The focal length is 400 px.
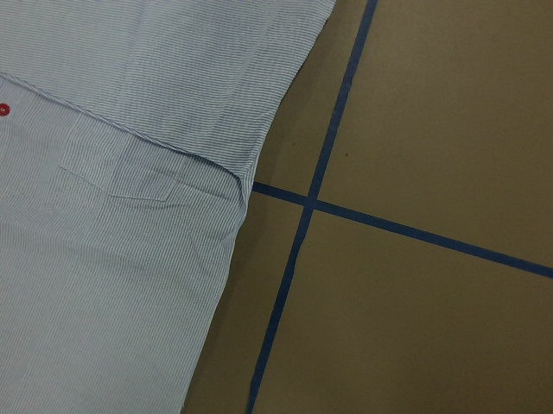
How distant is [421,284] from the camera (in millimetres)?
401

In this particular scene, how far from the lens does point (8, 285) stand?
396 mm

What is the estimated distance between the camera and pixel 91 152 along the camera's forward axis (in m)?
0.396

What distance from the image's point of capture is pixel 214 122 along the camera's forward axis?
0.391 meters

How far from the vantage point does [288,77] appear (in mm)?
388

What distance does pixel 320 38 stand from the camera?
401 millimetres

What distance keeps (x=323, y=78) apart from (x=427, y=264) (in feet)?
0.703

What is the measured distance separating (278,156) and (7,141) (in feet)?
0.888

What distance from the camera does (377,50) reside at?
40.2 centimetres

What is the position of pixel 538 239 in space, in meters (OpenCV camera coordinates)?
(0.263, 0.034, 0.401)

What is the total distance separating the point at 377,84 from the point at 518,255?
22.4 cm

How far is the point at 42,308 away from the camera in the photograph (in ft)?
1.300

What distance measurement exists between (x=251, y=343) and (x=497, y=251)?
0.263 metres

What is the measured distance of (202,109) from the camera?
397mm

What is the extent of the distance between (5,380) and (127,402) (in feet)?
0.404

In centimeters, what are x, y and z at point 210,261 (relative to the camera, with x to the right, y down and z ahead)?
(-6.7, 5.6, 39.8)

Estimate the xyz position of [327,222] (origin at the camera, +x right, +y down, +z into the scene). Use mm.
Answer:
(50, 17, 401)

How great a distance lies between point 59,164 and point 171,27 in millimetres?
176
